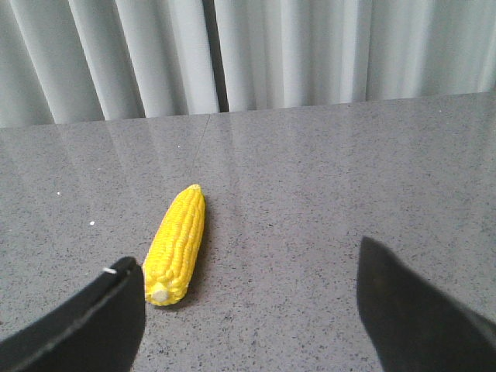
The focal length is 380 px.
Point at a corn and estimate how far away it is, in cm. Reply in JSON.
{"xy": [171, 257], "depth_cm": 35.8}
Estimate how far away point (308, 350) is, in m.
0.317
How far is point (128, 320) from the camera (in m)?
0.101
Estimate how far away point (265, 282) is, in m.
0.383
